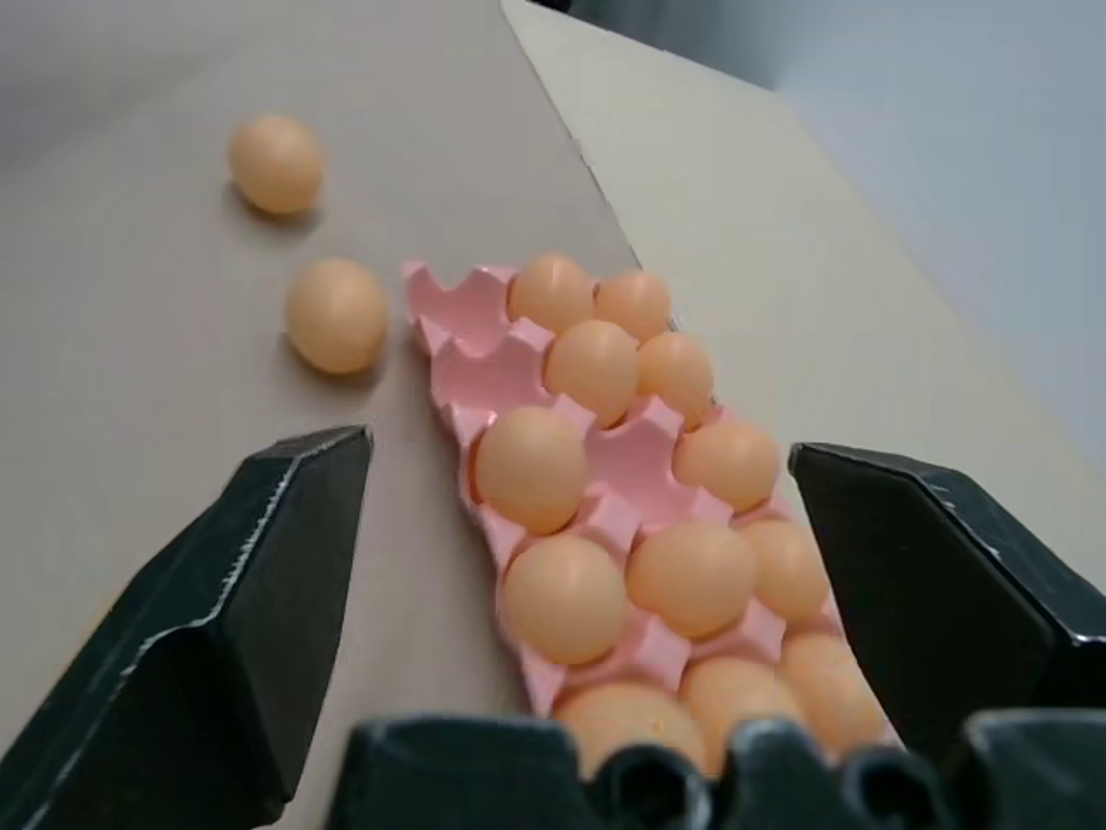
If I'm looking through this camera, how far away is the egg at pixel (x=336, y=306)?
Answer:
25.0 centimeters
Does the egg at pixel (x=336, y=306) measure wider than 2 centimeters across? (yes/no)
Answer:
yes
